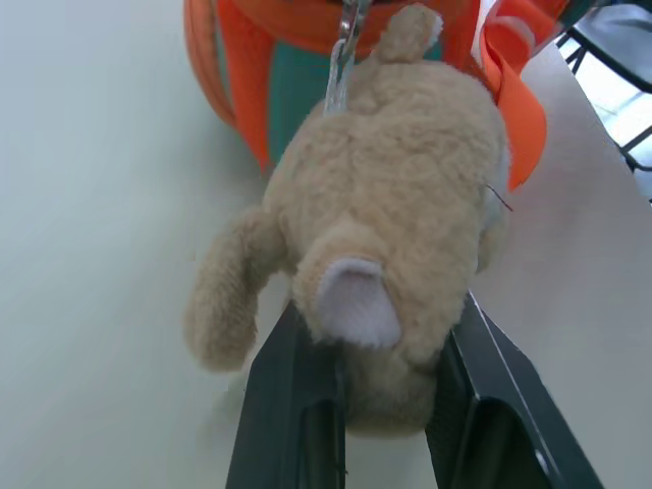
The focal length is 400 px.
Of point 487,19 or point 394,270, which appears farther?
point 487,19

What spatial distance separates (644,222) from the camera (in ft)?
0.705

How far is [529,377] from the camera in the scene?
6.2 cm

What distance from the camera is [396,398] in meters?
0.067

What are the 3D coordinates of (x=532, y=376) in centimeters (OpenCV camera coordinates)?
(3.2, 2.0, 6.2)

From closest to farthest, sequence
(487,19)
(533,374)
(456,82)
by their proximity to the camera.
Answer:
(533,374) < (456,82) < (487,19)

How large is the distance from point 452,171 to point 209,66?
0.108 metres

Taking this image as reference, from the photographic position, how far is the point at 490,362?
0.062m

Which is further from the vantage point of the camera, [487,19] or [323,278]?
[487,19]

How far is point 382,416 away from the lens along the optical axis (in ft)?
0.222

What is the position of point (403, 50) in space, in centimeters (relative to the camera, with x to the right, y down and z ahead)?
(1.7, -4.2, 8.6)

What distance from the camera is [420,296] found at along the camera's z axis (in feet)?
0.213

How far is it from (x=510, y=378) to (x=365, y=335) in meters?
0.023

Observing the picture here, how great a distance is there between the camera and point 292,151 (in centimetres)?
8.9

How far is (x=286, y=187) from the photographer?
87mm

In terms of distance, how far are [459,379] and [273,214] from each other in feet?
0.166

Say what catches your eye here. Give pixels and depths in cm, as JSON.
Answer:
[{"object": "plush hamster charm", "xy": [388, 223], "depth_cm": 7.1}]

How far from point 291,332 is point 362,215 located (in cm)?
2.4
